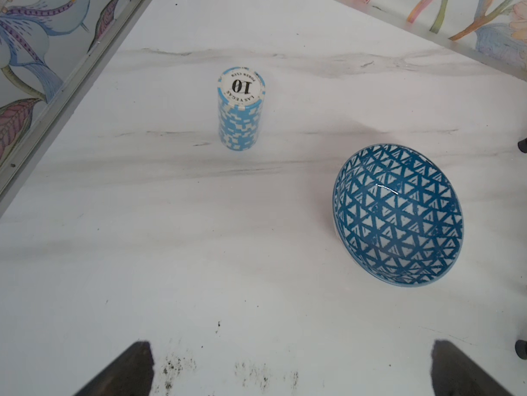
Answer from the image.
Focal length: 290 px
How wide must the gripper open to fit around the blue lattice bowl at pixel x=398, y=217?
approx. 10.8 centimeters
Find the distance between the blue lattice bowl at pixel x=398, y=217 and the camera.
approx. 29.0 centimeters
